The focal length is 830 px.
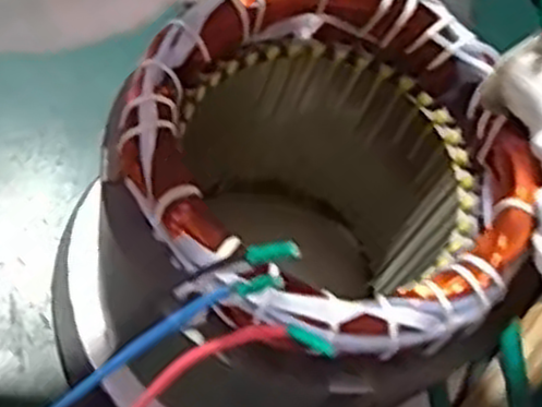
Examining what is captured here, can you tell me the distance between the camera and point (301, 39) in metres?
0.33

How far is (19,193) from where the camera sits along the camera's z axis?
44.9cm

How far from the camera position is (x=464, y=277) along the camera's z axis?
10.44 inches

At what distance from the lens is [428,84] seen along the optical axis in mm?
330

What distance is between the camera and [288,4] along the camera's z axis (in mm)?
308

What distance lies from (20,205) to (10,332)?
75mm

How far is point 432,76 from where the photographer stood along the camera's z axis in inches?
12.95

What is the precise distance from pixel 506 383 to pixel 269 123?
0.17m

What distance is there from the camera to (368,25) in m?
0.32

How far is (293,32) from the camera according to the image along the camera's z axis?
1.083 ft

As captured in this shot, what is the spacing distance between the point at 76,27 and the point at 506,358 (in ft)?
0.98

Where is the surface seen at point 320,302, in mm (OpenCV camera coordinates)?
(13, 29, 255)

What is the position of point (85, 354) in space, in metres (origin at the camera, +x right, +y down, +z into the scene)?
(-0.092, 0.075, 0.408)

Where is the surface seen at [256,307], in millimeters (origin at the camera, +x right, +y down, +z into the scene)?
(-5, 30, 251)

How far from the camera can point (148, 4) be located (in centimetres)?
20.4
